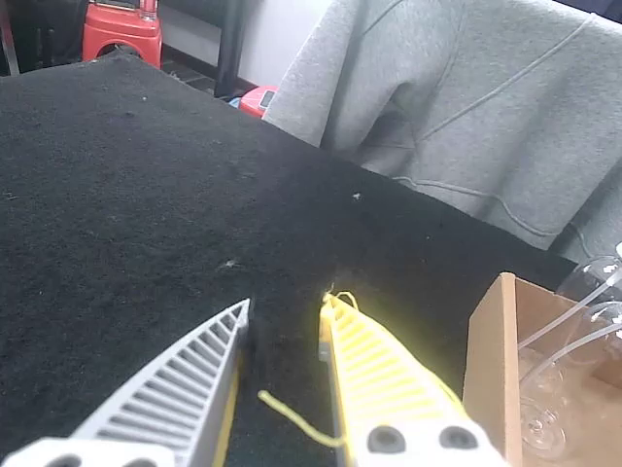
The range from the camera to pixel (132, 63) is 55.9 centimeters.
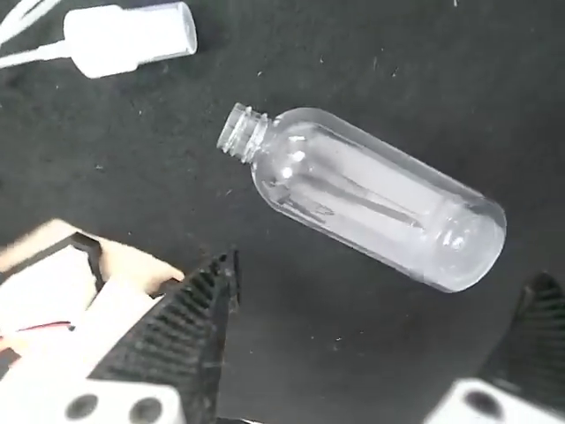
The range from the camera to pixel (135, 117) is 16.6 centimeters.
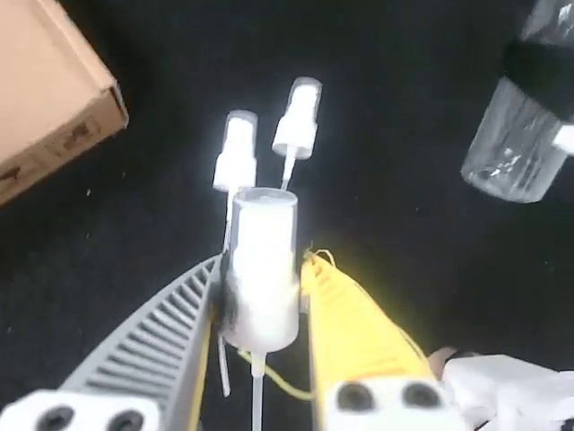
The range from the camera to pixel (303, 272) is 12.7 centimeters.
